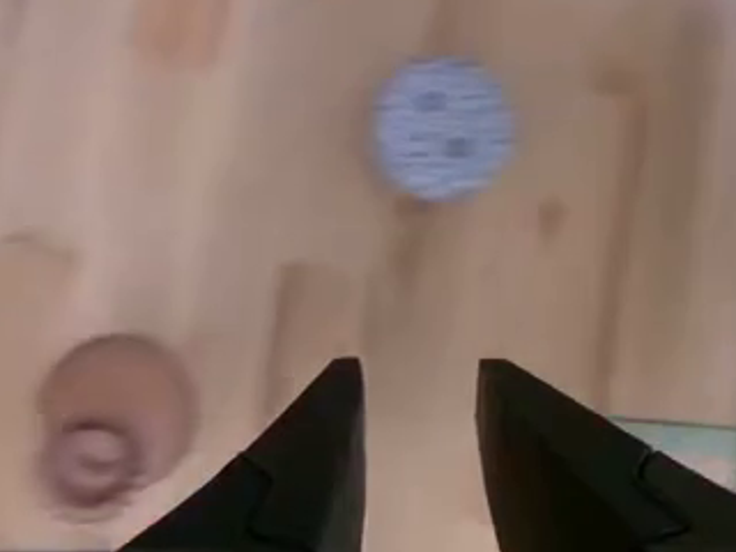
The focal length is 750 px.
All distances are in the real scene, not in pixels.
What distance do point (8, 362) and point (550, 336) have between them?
0.837ft

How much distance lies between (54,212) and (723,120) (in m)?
0.339

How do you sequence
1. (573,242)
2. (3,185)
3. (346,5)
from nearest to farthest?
1. (3,185)
2. (346,5)
3. (573,242)

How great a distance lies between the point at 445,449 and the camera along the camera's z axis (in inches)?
14.49

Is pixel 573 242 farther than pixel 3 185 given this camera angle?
Yes

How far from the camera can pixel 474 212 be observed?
37.0 centimetres

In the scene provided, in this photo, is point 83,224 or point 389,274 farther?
point 389,274

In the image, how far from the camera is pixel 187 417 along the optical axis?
0.342 metres

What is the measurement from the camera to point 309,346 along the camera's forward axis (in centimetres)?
35.3

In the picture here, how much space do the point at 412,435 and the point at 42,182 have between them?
206mm

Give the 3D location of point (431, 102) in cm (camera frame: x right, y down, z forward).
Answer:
(2.7, -7.4, 32.2)

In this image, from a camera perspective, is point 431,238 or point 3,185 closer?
point 3,185

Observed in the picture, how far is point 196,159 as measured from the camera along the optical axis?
0.342 meters

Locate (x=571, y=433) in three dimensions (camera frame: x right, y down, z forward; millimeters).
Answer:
(22, 17, 81)

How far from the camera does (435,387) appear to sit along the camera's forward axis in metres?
0.367

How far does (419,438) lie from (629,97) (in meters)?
0.204

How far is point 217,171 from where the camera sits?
344mm

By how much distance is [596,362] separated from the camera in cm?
38.4

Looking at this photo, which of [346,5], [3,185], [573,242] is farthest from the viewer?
[573,242]

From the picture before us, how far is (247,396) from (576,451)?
28.5 cm

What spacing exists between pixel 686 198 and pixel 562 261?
0.256 ft

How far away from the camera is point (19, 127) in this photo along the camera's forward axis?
326 mm

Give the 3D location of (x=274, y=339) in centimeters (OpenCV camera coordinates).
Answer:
(-4.4, 2.9, 35.0)
